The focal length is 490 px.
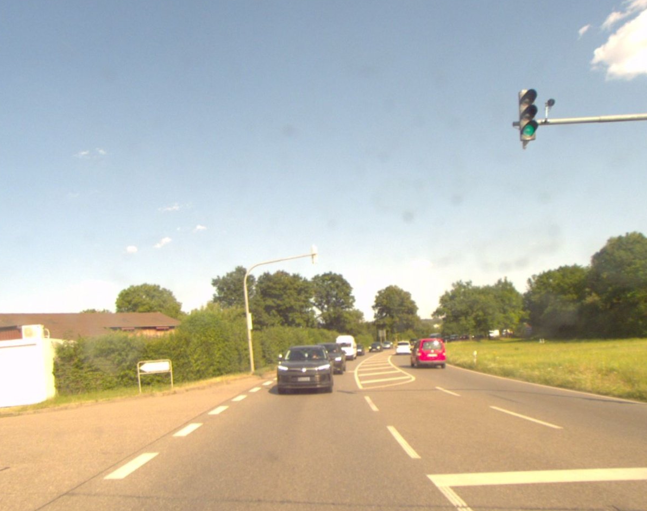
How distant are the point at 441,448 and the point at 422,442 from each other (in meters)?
0.58

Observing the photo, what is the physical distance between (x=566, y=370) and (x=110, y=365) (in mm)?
19497

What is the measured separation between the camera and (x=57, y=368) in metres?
21.3

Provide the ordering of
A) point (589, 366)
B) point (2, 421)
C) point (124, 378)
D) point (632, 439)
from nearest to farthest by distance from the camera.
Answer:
1. point (632, 439)
2. point (2, 421)
3. point (589, 366)
4. point (124, 378)

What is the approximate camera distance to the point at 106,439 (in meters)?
9.40

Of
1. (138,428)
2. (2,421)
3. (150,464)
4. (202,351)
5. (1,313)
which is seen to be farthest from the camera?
(1,313)

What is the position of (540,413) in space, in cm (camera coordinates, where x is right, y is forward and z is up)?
(494, 1107, -362)

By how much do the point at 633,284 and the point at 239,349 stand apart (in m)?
66.8

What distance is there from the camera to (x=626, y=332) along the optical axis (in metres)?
80.3

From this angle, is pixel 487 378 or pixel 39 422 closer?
pixel 39 422

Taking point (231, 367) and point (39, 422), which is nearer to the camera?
point (39, 422)

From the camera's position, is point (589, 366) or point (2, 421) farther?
point (589, 366)

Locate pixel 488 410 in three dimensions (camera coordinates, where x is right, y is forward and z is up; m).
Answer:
(3.98, 11.72, -3.77)

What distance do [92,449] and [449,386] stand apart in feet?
43.9

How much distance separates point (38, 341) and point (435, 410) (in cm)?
1732

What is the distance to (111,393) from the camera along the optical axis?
20384 mm

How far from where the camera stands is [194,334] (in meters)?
25.4

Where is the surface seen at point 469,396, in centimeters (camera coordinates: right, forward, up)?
(446, 1491, -435)

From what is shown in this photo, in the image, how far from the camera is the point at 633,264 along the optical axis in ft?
252

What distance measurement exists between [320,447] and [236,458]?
1.42m

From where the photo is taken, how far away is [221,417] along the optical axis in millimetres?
11503

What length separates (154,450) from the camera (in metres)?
7.90

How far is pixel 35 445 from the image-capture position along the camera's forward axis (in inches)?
369
